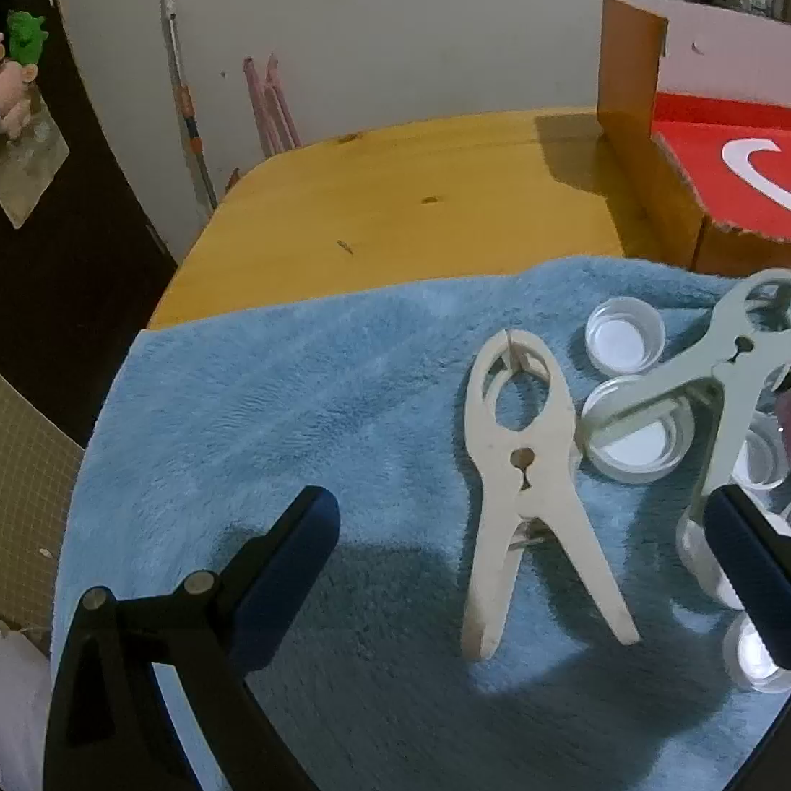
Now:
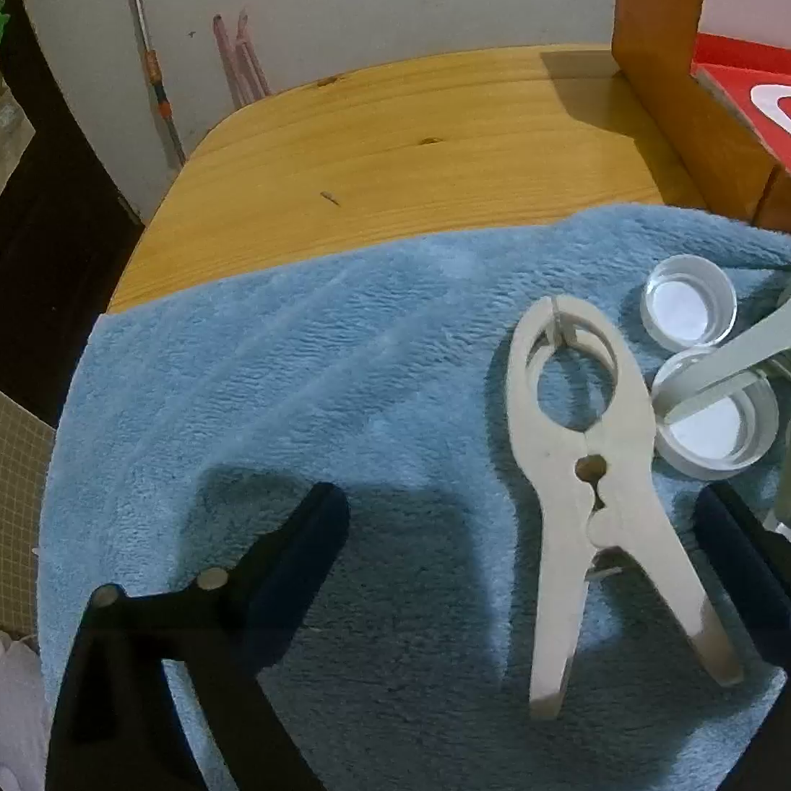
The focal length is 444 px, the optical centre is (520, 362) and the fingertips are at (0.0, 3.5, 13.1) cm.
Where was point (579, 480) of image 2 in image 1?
[512, 467]
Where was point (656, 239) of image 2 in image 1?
[603, 285]
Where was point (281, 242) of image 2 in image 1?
[303, 281]
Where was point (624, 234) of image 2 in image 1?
[574, 281]
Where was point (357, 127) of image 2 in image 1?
[371, 184]
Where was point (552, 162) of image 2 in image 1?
[531, 219]
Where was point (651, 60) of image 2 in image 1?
[625, 124]
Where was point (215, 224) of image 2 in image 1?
[246, 262]
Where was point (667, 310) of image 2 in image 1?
[608, 343]
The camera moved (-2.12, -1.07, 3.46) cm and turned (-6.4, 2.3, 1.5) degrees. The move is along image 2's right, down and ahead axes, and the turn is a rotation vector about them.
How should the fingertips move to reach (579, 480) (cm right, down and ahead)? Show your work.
In image 1: (512, 467)
Lens distortion: small
With the camera's turn undone = (512, 467) rotated by (6.4, -2.3, -1.5) degrees = (497, 416)
Parallax in x = 497 - 579 = -82 px
Pixels from centre = 497 - 520 = -23 px
Depth = (focal length × move right - pixels from centre × move ahead) / parallax = (444 × (-2.12) - (-23) × 3.46) / (-82) = (-941.28 - (-79.58)) / (-82) = -861.7 / (-82) = 10.5 cm
Right of the camera = (x - centre x) × depth / focal length = (579 - 520) × 10.5 / 444 = 1.4 cm
Down from the camera = (y - centre y) × depth / focal length = (480 - 362) × 10.5 / 444 = 2.8 cm
Offset = (right, down, depth) - fingertips = (1.4, 2.8, 10.5) - (0.0, 3.5, 13.1) = (1.4, -0.7, -2.6) cm
Between the fingers? maybe
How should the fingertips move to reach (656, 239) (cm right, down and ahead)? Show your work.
In image 1: (603, 285)
Lens distortion: too large to triangulate
Depth ≈ 14.4 cm
Right of the camera ≈ 4.7 cm
Down from the camera ≈ -4.2 cm
Offset = (right, down, depth) - fingertips = (4.7, -4.2, 14.4) - (0.0, 3.5, 13.1) = (4.7, -7.7, 1.3) cm
Between the fingers? no
